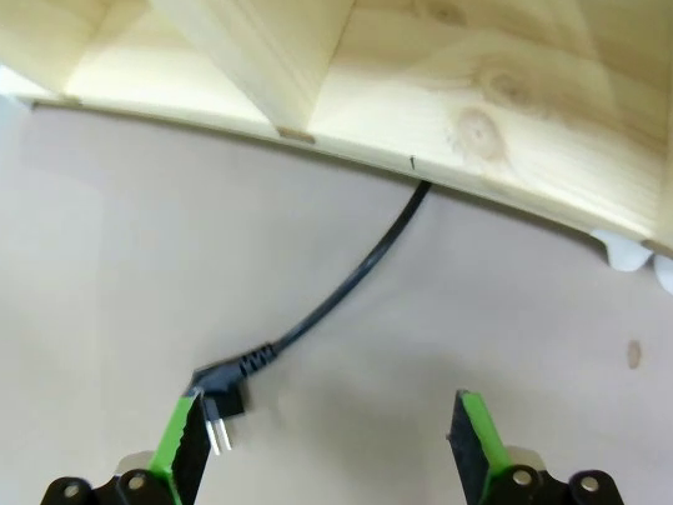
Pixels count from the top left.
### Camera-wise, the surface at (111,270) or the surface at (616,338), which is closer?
the surface at (616,338)

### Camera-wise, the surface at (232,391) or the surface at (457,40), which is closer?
the surface at (457,40)

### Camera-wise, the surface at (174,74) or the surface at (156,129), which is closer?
the surface at (174,74)

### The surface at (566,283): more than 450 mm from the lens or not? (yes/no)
no

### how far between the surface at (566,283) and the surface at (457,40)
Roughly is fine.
about 142 mm

